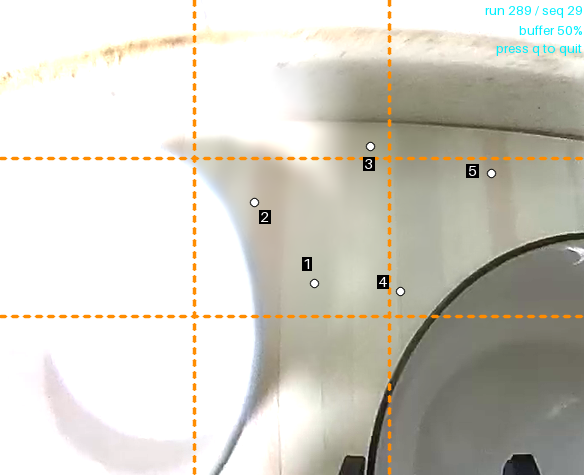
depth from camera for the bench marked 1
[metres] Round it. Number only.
0.21
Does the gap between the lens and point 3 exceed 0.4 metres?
Nope.
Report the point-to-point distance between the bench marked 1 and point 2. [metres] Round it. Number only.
0.04
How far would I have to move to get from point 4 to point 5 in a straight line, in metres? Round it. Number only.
0.07
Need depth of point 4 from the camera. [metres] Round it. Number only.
0.20
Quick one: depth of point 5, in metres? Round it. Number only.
0.22
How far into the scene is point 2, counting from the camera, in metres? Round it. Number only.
0.22
